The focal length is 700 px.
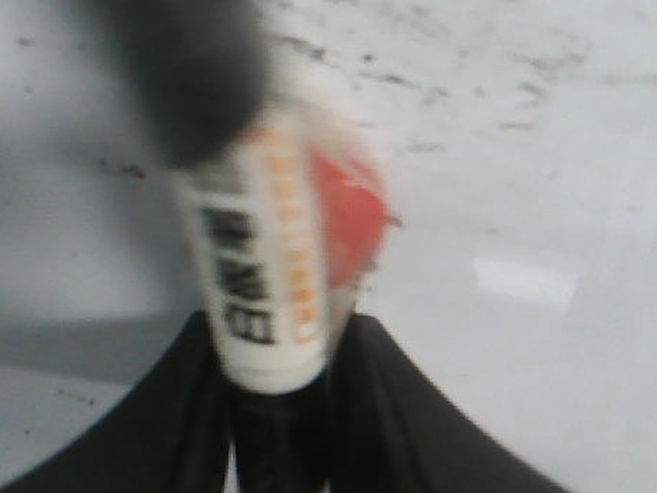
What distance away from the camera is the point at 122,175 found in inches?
4.08

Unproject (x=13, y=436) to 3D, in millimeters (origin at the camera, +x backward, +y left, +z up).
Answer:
(-146, 66, -40)

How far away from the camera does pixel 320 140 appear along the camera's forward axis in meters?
0.10

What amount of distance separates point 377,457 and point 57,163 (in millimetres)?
62

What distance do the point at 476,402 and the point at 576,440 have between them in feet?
0.08

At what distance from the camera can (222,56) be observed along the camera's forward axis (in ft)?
0.25

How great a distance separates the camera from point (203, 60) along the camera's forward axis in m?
0.07

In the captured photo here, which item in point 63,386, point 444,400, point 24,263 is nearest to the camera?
point 444,400

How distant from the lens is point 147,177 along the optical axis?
10.4 cm

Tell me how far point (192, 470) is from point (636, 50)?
0.08 meters

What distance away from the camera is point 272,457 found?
10.8 cm

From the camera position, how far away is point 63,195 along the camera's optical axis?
0.348 ft

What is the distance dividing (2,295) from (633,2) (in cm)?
10.7

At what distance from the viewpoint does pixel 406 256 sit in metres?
0.11

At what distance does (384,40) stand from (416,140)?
0.053ft

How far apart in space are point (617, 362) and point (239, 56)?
0.299ft

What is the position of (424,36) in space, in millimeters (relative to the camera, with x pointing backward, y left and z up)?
(-90, -12, 27)

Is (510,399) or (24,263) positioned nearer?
(24,263)

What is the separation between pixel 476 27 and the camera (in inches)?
3.52

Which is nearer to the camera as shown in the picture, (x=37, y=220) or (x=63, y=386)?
(x=37, y=220)

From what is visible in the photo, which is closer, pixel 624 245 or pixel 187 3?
pixel 187 3

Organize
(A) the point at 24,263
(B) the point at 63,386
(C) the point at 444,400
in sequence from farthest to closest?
(B) the point at 63,386, (A) the point at 24,263, (C) the point at 444,400

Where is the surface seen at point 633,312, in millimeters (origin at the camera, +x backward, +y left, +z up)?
(-122, -51, -11)
